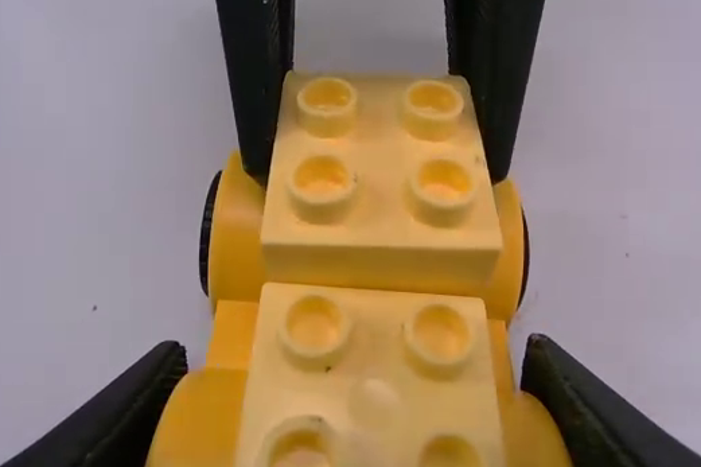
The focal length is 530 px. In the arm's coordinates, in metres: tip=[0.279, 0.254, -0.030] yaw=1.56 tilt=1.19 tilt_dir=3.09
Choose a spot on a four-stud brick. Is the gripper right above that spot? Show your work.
Four-stud brick: pixel (381, 233)
Spot straight below the gripper: (351, 369)
Gap right in the image ≈ 0.002 m
Gap up in the image ≈ 0.006 m
Image right, in the arm's axes = (cos(yaw), sin(yaw)) = (cos(1.56), sin(1.56)) = (0.011, 1.000)
Image up, in the arm's axes = (-sin(yaw), cos(yaw)) = (-1.000, 0.011)
Move = gap right × image right + gap up × image up = 0.002 × (0.011, 1.000) + 0.006 × (-1.000, 0.011) = (-0.006, 0.002) m
Goal = tip + move = (0.279, 0.254) + (-0.006, 0.002) = (0.273, 0.256) m
Length of the move = √((-0.006)² + 0.002²) = 0.006 m
Lined up (within 0.02 m)? 0.006 < 0.02, so yes
